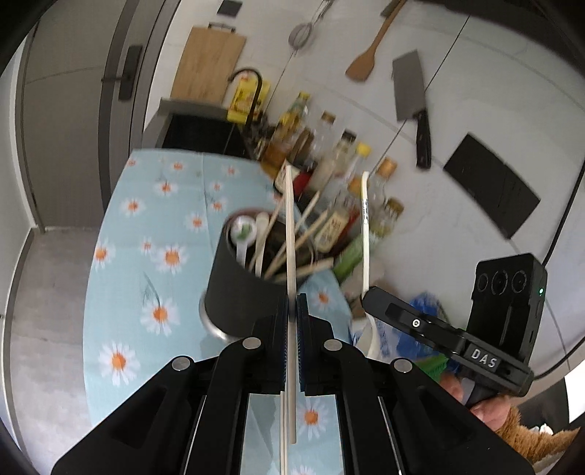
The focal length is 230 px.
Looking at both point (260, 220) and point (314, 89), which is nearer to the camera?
point (260, 220)

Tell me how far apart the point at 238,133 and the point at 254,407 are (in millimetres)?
968

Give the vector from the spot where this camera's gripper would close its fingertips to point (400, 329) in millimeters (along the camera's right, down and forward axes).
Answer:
(73, 23, 3)

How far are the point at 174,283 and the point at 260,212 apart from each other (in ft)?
0.62

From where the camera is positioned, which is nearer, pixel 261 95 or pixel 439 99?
pixel 439 99

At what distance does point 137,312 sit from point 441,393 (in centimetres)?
34.8

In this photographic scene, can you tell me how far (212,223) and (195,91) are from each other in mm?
793

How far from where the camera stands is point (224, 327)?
0.28 metres

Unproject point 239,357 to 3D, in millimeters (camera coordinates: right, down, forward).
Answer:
(-19, 39, 69)

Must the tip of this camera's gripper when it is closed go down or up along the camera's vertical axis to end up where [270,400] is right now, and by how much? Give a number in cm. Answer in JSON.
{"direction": "down", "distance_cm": 18.1}

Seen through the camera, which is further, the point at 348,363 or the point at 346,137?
the point at 346,137

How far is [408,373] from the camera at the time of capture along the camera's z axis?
0.197 feet

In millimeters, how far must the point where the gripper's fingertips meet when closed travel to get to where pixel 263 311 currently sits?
123

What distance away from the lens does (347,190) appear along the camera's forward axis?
15.63 inches

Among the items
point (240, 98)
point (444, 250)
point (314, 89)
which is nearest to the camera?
point (444, 250)

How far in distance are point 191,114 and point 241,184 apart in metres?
0.58

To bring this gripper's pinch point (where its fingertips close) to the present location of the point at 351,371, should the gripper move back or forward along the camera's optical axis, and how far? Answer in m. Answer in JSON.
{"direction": "back", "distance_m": 0.066}

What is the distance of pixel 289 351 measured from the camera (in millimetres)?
126

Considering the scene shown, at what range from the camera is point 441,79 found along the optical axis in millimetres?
287

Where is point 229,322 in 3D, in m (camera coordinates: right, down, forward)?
(-0.082, 0.100, 0.268)

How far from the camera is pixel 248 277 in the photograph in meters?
0.20

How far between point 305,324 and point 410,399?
0.179 feet

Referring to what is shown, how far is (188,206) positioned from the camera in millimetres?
446

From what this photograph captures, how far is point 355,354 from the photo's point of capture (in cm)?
7.3

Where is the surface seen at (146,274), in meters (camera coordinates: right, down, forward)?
(-0.235, 0.048, 0.304)

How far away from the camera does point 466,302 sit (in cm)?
29.0

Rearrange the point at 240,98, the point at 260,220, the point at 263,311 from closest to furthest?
the point at 263,311 < the point at 260,220 < the point at 240,98
